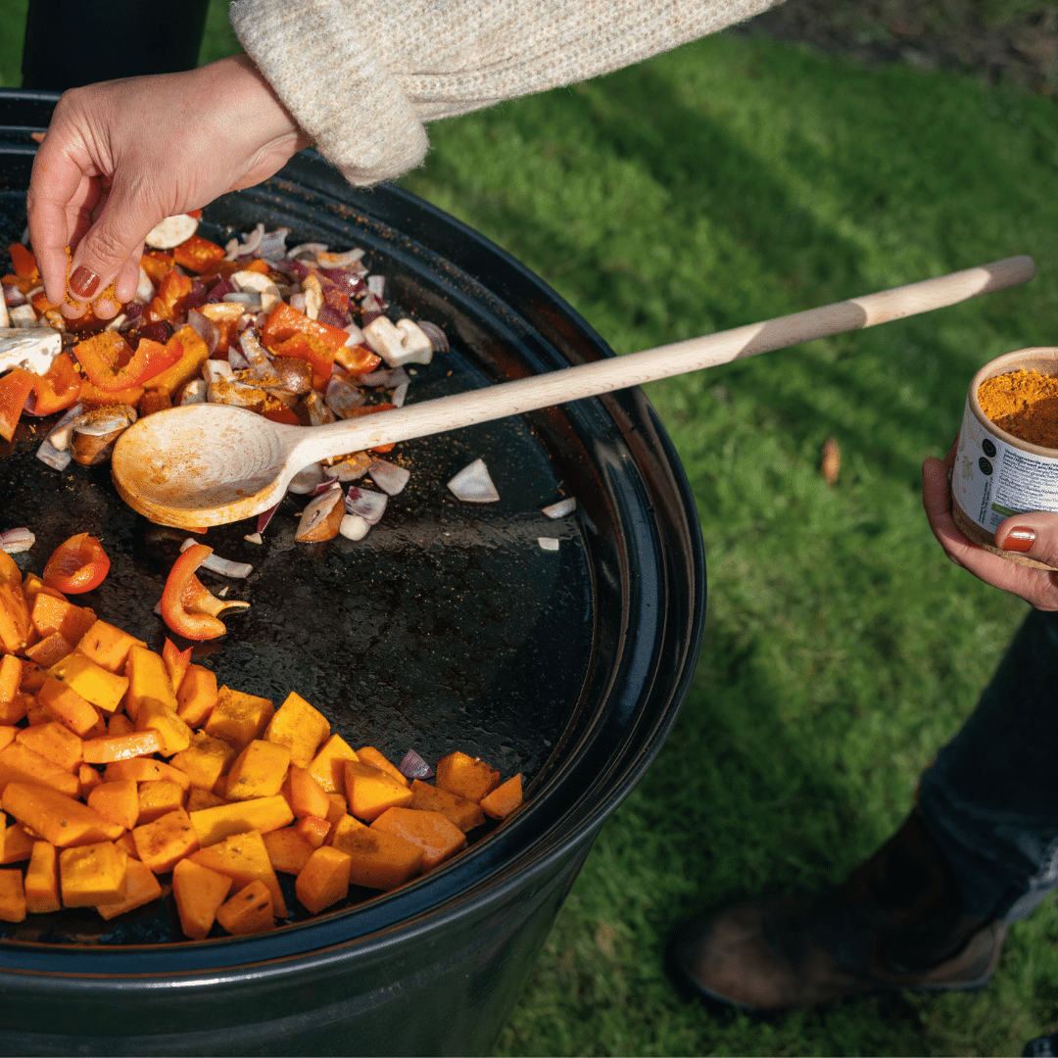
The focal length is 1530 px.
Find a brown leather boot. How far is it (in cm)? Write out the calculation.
Pixel: (846, 936)
Opposite edges: (672, 967), (1002, 923)
Size in the image = √((1002 - 672)² + (967 - 923)²) = 333 px
Actual size ≈ 22.5 cm
Depth = focal length × actual size / size in the image = 1530 × 22.5 / 333 = 103.4 cm
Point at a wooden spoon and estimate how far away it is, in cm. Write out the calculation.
Pixel: (271, 453)
Opposite edges: (119, 485), (1033, 275)
Size in the image = √((1033 - 119)² + (485 - 275)²) = 938 px
Actual size ≈ 48.8 cm
Depth = focal length × actual size / size in the image = 1530 × 48.8 / 938 = 79.6 cm
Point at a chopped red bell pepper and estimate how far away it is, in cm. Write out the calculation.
Pixel: (193, 599)
Opposite edges: (184, 552), (200, 639)
Size in the image = √((200 - 184)² + (639 - 552)²) = 88 px
Actual size ≈ 4.3 cm
Depth = focal length × actual size / size in the image = 1530 × 4.3 / 88 = 74.8 cm
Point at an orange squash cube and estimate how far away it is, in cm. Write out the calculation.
Pixel: (243, 864)
Opposite edges: (215, 844), (286, 903)
Size in the image = √((286 - 215)² + (903 - 844)²) = 92 px
Actual size ≈ 4.0 cm
Depth = focal length × actual size / size in the image = 1530 × 4.0 / 92 = 66.5 cm
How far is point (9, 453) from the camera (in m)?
0.779
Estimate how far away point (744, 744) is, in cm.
118.8
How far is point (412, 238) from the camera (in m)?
0.930
